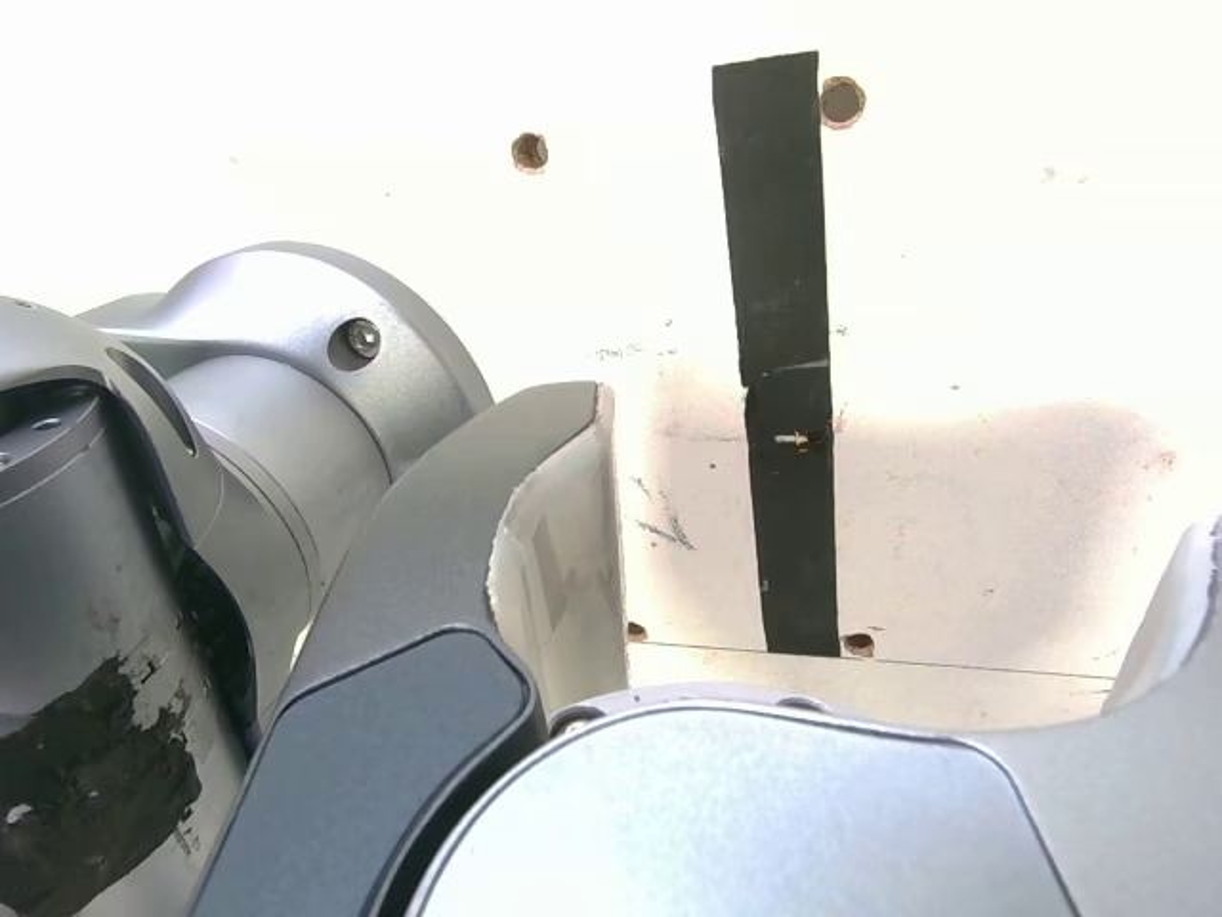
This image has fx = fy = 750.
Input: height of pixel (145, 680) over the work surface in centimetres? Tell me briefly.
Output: Its height is 9.7 cm.
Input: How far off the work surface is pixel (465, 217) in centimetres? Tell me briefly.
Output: It's 0.0 cm up.
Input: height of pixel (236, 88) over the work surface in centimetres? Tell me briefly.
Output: Its height is 0.0 cm.
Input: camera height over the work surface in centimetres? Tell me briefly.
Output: It's 16.2 cm up.
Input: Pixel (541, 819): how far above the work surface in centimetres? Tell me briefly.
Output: Its height is 13.1 cm.
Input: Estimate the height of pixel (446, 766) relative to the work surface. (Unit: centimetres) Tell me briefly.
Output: Its height is 12.6 cm.
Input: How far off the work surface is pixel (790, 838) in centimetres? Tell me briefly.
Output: Its height is 12.9 cm.
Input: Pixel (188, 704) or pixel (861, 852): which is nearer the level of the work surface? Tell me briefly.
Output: It's pixel (188, 704).
